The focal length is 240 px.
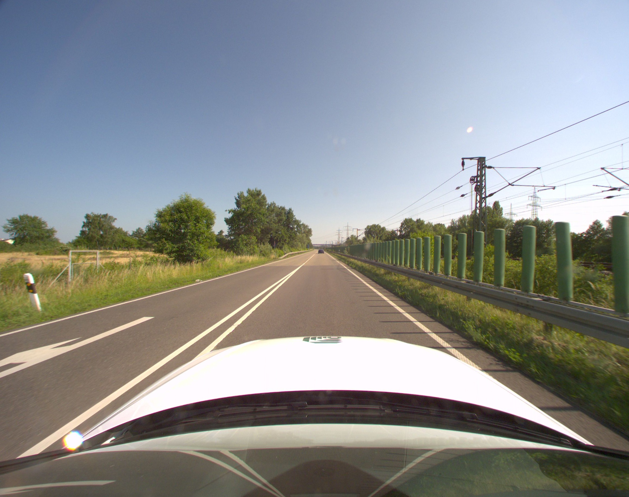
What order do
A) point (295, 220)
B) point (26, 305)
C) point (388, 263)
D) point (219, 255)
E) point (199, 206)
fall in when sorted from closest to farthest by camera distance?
point (26, 305) < point (388, 263) < point (199, 206) < point (219, 255) < point (295, 220)

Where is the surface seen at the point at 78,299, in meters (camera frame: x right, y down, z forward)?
(-7.60, 1.62, 7.42)

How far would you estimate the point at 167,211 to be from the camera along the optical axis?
1612 cm

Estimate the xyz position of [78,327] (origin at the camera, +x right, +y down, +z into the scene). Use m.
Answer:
(-4.93, 1.63, 4.82)

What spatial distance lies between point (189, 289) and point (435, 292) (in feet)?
29.3

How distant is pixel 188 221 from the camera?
54.2ft

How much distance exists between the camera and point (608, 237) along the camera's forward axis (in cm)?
300

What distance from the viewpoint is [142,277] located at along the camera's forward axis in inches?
432

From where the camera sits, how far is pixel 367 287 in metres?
9.11

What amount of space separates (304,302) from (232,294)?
2935mm

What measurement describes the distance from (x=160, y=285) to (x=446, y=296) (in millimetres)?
10885

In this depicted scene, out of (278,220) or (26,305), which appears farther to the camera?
(278,220)

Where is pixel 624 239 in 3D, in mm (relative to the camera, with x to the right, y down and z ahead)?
(3914, -100, 3017)

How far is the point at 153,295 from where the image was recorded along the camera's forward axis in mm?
8018

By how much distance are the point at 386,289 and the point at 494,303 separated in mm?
4157

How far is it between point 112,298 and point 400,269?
10.3 m

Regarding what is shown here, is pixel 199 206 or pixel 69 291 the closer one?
pixel 69 291

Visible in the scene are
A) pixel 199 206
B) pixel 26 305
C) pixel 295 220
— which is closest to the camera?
pixel 26 305

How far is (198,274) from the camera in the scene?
46.2 feet

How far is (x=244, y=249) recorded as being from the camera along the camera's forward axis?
30715 mm

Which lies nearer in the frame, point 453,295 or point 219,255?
point 453,295

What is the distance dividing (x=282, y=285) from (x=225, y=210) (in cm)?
2496

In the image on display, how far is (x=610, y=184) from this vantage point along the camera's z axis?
17.7 m
